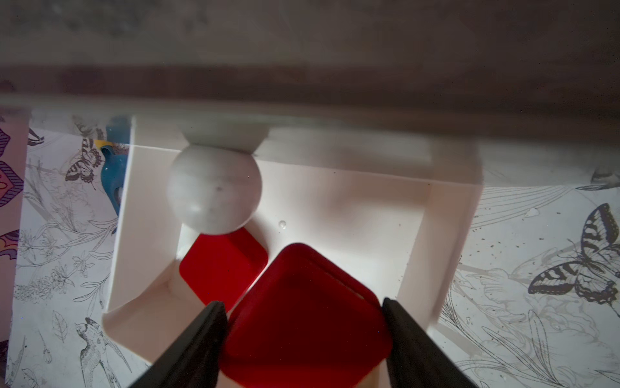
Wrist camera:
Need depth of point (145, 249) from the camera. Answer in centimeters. I'd estimate 16.7 cm.
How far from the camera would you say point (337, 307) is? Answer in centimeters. Close to 8.0 cm.
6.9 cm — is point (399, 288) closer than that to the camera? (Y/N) N
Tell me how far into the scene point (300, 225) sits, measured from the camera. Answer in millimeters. About 166 mm.
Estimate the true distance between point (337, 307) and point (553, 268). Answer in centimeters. It comes to 23.9 cm.
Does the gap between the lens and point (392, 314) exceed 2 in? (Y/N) Y
